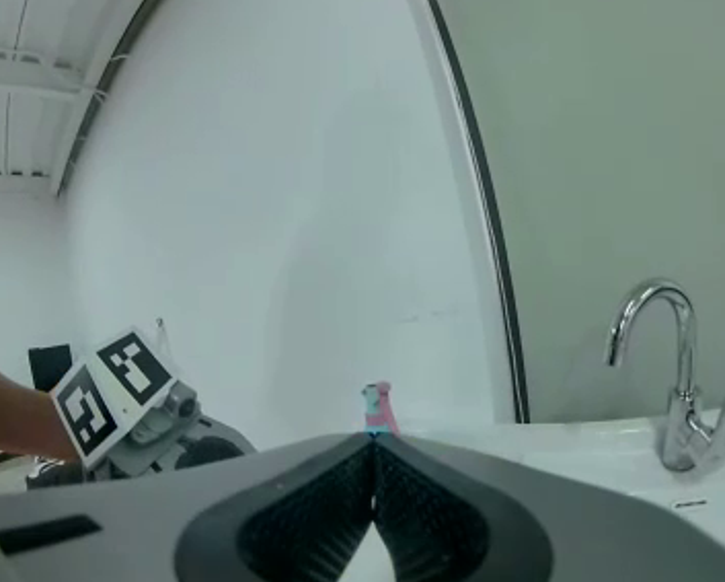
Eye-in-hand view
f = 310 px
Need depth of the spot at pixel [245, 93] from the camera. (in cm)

Depth: 72.3 cm.

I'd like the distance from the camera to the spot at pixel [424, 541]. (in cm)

Looks like 6.9 cm.

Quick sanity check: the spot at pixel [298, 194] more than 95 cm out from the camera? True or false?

False.

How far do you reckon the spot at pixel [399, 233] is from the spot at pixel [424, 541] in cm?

That's roughly 48.8 cm.

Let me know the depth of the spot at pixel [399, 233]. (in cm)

That's 52.5 cm.

